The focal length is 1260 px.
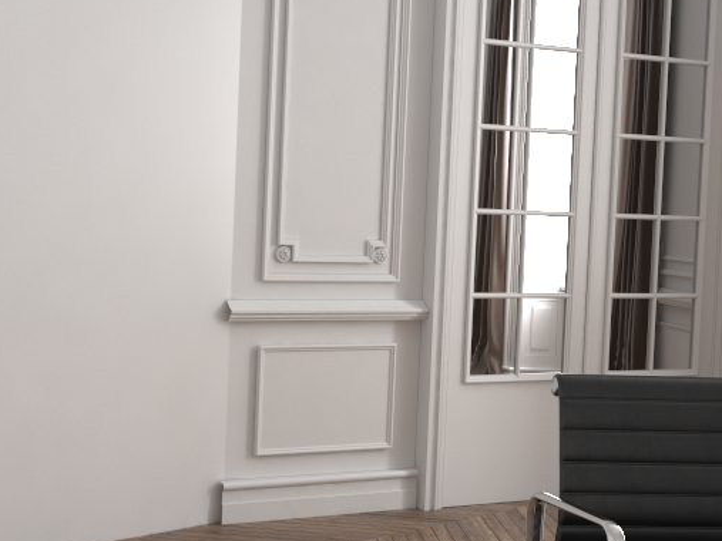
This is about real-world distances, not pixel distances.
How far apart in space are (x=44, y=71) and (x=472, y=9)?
5.92 ft

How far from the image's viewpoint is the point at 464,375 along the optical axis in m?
5.04

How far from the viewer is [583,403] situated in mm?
2127

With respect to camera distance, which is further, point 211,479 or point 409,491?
point 409,491

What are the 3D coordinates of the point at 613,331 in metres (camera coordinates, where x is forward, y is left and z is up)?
(5.43, -1.04, -0.25)

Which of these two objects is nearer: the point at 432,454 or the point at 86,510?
the point at 86,510

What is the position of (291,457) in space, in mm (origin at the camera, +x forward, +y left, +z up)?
(4742, 264, -703)

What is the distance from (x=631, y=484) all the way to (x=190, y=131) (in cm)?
263

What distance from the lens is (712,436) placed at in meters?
2.16

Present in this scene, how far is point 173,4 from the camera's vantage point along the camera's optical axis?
428 centimetres

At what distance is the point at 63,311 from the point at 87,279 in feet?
0.45

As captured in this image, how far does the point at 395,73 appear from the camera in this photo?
4858mm

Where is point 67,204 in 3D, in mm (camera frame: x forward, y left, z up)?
(4028, 955, 215)

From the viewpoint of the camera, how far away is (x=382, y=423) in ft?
16.2

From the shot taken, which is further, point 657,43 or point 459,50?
point 657,43

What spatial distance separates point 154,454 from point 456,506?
1.34 m

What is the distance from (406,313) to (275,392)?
24.0 inches

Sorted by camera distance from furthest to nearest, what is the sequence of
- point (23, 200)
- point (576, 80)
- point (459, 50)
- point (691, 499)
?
point (576, 80) → point (459, 50) → point (23, 200) → point (691, 499)

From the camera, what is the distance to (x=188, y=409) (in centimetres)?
446

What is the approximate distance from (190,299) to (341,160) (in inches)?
32.0

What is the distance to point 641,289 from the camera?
5492 millimetres

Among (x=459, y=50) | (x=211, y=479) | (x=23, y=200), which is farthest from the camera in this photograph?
(x=459, y=50)

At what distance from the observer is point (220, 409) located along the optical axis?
15.0 feet
